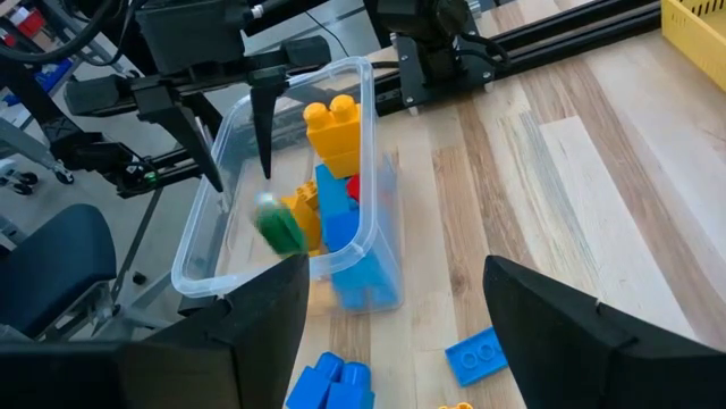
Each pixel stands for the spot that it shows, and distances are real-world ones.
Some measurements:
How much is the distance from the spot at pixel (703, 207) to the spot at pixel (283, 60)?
0.380 m.
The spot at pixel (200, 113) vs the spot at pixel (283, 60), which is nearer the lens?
The spot at pixel (283, 60).
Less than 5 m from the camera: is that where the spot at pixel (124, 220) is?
Yes.
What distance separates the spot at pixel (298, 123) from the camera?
0.601 m.
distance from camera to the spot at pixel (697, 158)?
0.347 m.
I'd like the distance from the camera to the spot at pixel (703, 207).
0.321 m.
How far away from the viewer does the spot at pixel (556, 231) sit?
0.360 m.
